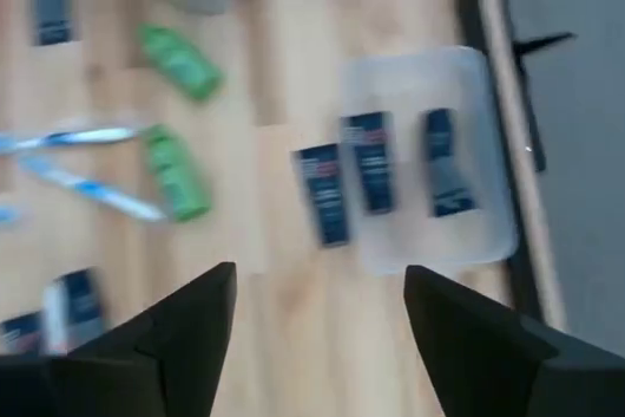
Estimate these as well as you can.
How far in front of the end effector tip, along its axis, is the toothbrush at (37, 164)? (in millimeters) Leave out the unit.
Answer:
297
Please say if the toothbrush at (37, 164) is on the left or right of the tool.
Answer:
left
